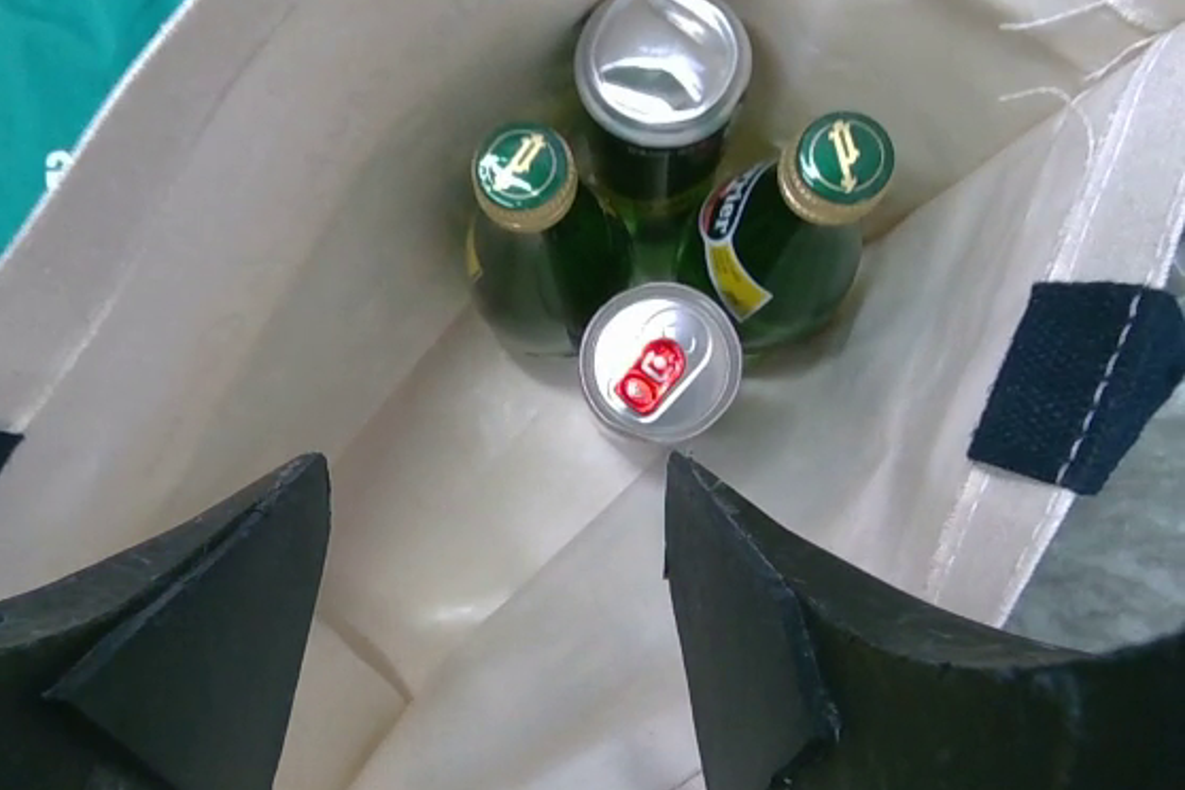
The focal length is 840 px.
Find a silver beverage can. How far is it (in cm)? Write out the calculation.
Location: (659, 347)
Opposite edges: (580, 363), (742, 363)
Apparent span = 742 - 580 = 162 px
Real span: about 5.1 cm
Depth = focal length * real span / apparent span = 840 * 5.1 / 162 = 26.4 cm
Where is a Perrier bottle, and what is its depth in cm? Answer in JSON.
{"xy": [771, 245], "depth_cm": 26.5}
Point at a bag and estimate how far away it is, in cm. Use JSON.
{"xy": [234, 294], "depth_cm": 23.8}
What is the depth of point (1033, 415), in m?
0.145
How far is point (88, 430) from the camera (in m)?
0.213
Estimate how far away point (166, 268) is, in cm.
20.5
